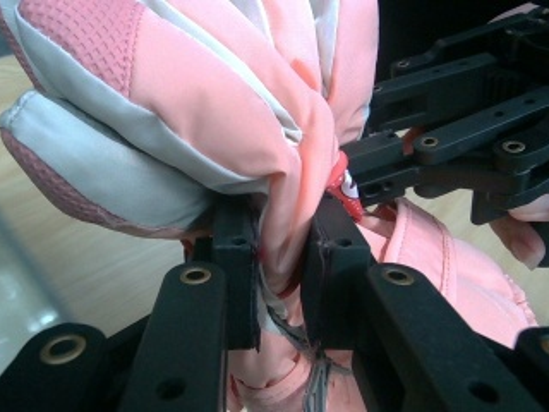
What's the 3D distance the gloves at pixel column 220, row 112 to the surface at column 282, row 169 (inches)? 0.7 inches
Camera-to-surface at column 306, row 294 range (inches)? 3.5 inches
Is the separation between the gloves at pixel column 220, row 112 and the camera under 1.5 inches? nope
Is it the case that the surface at column 501, row 109 is closer to the camera than the surface at column 141, row 194? nope
What's the distance to the surface at column 282, row 169 from the camera position (inches)? 3.3 inches
Estimate the distance between the camera and the surface at column 78, row 103. Use inches. 2.8 inches
please estimate depth for the surface at column 244, row 242
Use inches. 3.1 inches
From the camera, how far is the surface at column 144, row 59 (inches)? 2.8 inches
